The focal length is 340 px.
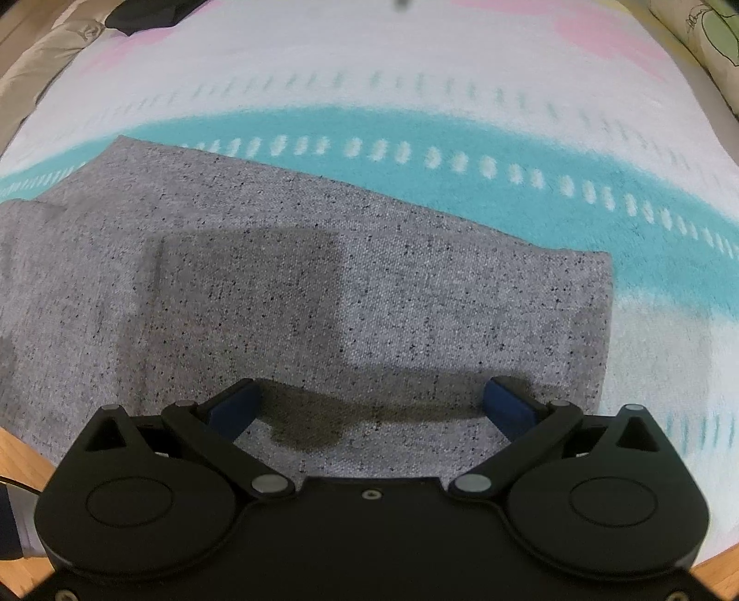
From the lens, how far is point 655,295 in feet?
0.47

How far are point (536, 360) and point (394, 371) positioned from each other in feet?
0.19

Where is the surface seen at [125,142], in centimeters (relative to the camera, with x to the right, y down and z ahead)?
(-17.9, -12.2, 17.4)

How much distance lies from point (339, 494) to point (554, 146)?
213 mm

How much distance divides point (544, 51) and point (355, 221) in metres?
0.24

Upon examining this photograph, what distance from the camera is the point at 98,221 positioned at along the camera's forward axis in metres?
0.15

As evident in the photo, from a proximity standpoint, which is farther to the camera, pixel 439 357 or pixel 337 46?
pixel 337 46

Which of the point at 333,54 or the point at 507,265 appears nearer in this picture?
the point at 507,265

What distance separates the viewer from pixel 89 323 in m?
0.13

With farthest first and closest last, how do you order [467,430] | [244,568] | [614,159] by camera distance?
[614,159], [467,430], [244,568]

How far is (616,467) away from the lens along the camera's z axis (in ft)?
0.17

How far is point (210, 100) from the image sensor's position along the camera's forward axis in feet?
0.66

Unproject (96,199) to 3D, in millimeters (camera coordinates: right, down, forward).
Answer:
(-179, -72, 156)

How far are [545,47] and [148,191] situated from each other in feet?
1.06

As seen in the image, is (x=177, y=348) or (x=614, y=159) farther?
(x=614, y=159)

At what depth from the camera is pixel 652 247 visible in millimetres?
152

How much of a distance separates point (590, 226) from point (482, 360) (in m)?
0.11

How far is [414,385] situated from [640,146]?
9.42 inches

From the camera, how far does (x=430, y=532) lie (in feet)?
0.15

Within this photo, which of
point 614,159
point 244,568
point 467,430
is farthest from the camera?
point 614,159

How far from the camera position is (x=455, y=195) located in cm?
16.4

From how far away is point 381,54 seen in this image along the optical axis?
0.658 ft

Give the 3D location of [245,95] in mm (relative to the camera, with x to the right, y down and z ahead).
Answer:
(-93, -154, 196)
